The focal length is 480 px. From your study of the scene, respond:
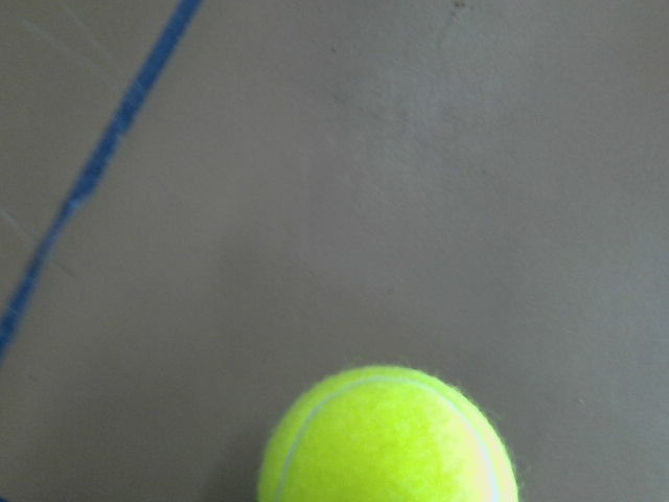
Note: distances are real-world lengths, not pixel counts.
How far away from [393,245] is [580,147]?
118 millimetres

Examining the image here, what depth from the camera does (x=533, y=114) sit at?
264mm

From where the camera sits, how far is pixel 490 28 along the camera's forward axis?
26.7cm

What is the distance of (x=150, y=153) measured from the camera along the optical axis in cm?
24.4

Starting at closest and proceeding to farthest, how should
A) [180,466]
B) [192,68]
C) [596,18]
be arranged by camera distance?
[180,466], [192,68], [596,18]

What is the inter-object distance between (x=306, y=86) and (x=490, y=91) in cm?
10.0

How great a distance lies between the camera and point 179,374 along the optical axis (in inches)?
9.17

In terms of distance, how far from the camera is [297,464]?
14.6 centimetres

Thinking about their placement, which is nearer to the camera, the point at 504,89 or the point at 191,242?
the point at 191,242

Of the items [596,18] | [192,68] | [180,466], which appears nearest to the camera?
[180,466]

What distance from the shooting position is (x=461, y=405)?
0.499ft

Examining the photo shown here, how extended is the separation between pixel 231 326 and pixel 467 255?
0.412ft

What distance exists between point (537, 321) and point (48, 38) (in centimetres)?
29.1

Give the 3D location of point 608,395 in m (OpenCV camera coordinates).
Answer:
(0.141, 0.075, 0.248)

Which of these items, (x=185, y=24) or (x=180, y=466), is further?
(x=185, y=24)

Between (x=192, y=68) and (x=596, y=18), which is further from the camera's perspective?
(x=596, y=18)

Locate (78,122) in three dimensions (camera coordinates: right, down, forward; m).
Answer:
(-0.129, -0.064, 0.243)

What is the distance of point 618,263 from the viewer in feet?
0.84

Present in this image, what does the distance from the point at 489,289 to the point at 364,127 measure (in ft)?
0.35

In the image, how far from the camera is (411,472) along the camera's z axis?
13.3 centimetres

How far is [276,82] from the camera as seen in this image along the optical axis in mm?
254

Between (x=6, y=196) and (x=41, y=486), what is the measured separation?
0.456 ft

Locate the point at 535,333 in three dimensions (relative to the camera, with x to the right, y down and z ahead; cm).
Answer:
(10.3, 4.3, 24.9)
